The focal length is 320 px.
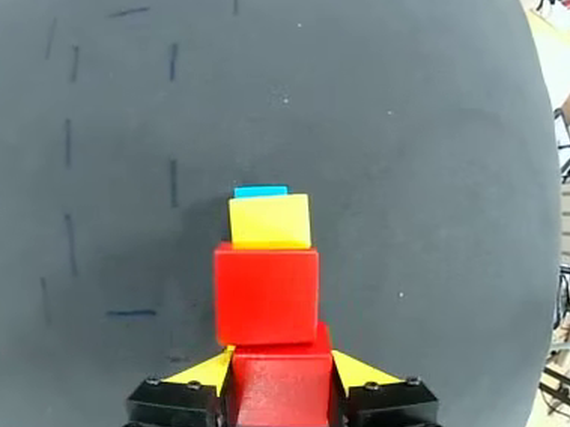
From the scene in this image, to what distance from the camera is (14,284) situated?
181mm

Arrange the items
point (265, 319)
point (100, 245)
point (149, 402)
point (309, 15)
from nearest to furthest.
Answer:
point (149, 402) → point (265, 319) → point (100, 245) → point (309, 15)

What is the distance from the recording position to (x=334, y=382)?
8.7 centimetres

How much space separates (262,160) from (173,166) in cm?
6.0

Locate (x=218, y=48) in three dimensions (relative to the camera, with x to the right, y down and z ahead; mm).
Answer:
(-48, -121, 206)

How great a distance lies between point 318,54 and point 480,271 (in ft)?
0.722

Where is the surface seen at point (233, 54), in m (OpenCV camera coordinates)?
(-0.036, -0.116, 0.208)

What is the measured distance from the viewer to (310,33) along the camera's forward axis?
0.215 metres

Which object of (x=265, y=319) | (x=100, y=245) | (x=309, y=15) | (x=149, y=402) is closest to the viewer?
(x=149, y=402)

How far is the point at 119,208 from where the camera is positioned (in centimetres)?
19.7

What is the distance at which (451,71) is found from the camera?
0.758ft

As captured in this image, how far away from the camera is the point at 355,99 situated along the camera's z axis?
0.219 meters

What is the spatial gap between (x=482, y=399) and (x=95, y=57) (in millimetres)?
468

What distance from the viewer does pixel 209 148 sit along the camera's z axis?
0.205 m

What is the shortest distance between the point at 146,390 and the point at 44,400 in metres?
0.235

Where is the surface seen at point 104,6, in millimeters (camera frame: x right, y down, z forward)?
(-151, -179, 194)

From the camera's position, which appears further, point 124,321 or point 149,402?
point 124,321

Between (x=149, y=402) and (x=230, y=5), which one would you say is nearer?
(x=149, y=402)

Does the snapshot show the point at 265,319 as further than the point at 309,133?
No

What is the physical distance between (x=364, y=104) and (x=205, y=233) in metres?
0.146

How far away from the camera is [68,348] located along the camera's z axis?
0.615 feet

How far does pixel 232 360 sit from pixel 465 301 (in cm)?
22.0

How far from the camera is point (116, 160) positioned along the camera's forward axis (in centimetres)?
19.7
